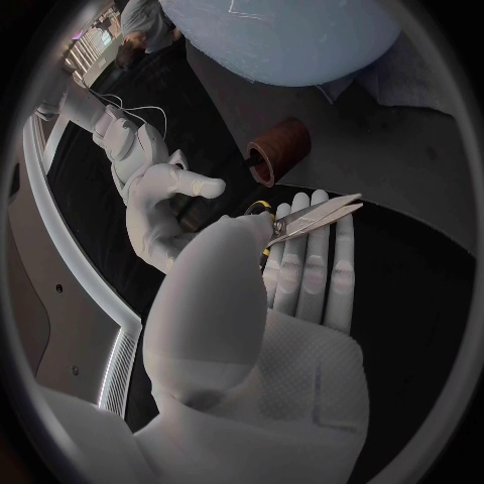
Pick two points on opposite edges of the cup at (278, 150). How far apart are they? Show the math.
Actual size ≈ 7.0 cm
Endpoints: (264, 133), (293, 167)
Size in the image = sqrt((293 - 264)^2 + (167 - 133)^2) = 45 px
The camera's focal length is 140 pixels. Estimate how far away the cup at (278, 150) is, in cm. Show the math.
Distance from the camera = focal length * actual size / size in the image = 140 * 7.0 / 45 = 21.8 cm
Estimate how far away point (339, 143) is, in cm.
15.9
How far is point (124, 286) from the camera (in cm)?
93.6
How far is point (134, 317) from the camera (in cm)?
104.0
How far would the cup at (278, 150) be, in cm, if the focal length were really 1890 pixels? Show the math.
Distance from the camera = focal length * actual size / size in the image = 1890 * 7.0 / 45 = 294.0 cm
